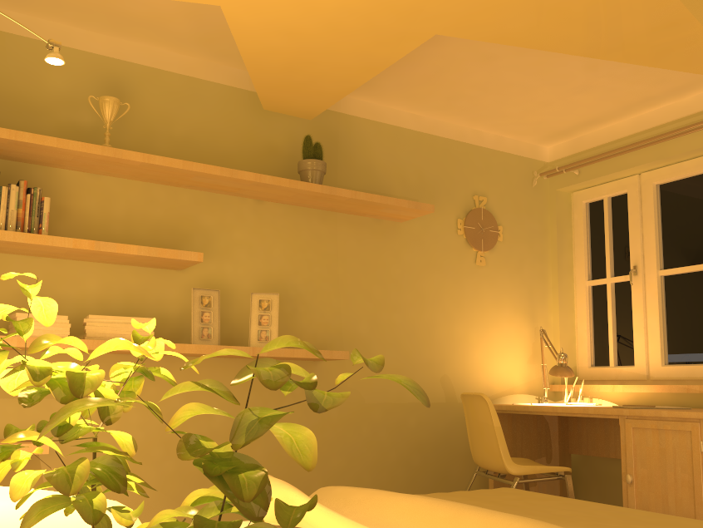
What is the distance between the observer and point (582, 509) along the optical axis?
92.1 inches

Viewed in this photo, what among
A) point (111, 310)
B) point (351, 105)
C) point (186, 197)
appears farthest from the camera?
point (351, 105)

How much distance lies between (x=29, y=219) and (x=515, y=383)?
2910mm

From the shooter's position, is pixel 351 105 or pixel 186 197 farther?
pixel 351 105

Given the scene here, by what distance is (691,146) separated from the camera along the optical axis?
4.02 metres

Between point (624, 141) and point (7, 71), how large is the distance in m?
3.33

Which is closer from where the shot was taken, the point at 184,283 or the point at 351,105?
the point at 184,283

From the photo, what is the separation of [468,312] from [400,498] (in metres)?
2.35

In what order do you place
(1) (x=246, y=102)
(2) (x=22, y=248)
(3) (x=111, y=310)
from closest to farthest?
1. (2) (x=22, y=248)
2. (3) (x=111, y=310)
3. (1) (x=246, y=102)

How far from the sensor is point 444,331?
4254 millimetres

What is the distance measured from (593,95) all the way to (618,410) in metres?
1.73

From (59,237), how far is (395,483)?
7.06ft

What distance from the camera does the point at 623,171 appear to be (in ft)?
14.5

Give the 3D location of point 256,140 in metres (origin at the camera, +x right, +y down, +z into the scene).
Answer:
(-0.49, -0.63, 3.78)

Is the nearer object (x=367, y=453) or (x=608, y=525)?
(x=608, y=525)

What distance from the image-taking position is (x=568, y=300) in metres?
4.76

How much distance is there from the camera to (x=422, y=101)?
164 inches

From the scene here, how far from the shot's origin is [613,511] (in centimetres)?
230

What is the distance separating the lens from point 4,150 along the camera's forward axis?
3014 mm

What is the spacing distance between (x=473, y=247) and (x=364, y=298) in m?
0.85

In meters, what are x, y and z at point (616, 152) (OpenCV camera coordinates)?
(1.59, -0.67, 4.44)

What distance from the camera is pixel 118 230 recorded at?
11.0 feet

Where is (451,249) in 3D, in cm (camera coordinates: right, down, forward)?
(59, -8, 437)
